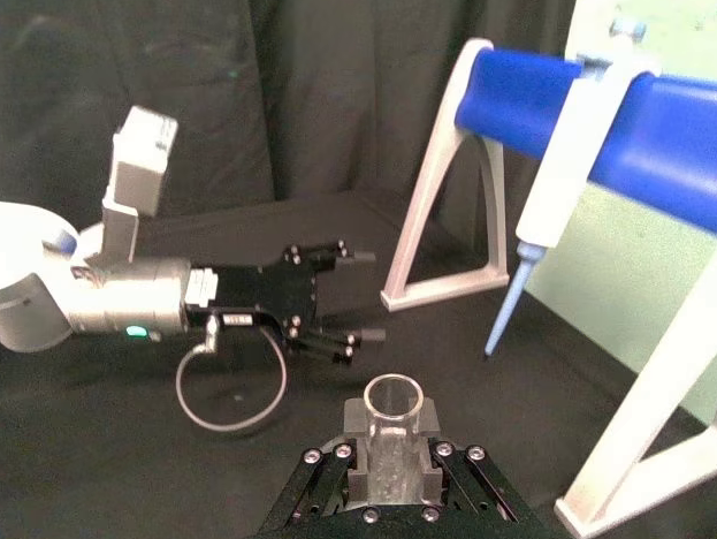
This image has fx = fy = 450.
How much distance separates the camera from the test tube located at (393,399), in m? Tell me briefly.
It's about 0.149 meters away.
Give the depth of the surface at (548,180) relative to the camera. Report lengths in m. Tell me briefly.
Maybe 0.295 meters.
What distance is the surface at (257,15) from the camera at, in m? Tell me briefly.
0.625 meters from the camera.
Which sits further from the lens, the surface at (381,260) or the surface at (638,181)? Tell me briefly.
The surface at (381,260) is further.
